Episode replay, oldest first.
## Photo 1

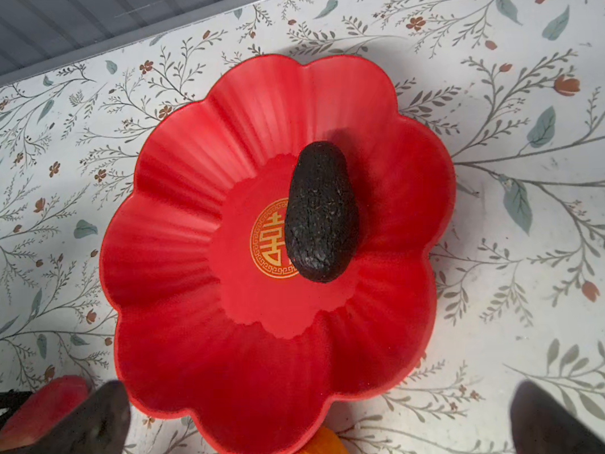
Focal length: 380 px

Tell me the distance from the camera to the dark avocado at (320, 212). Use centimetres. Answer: 23.9 centimeters
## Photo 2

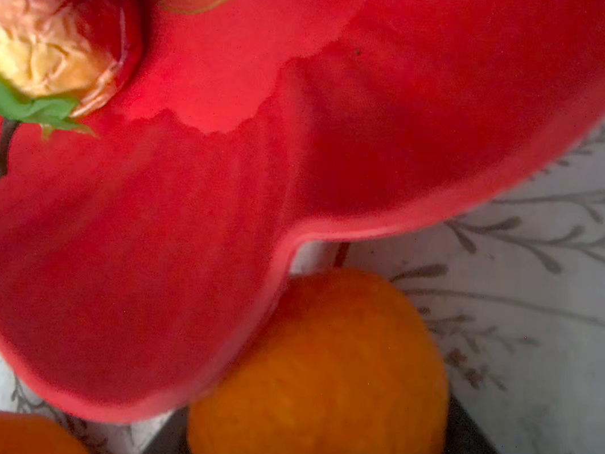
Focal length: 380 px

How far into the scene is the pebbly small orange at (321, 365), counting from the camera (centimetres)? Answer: 6.9 centimeters
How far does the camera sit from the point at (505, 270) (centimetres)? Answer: 9.0 centimeters
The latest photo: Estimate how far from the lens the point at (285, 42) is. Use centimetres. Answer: 11.1 centimeters
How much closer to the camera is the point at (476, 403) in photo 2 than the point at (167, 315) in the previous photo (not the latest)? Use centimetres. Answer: 19.4 centimeters
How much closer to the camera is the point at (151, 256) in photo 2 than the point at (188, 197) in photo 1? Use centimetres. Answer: 22.2 centimeters
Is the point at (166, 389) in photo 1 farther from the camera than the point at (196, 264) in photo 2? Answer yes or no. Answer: Yes
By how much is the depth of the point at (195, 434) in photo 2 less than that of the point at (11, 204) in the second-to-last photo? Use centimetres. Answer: 36.9 centimeters
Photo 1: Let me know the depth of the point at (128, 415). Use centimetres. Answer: 10.0 centimeters
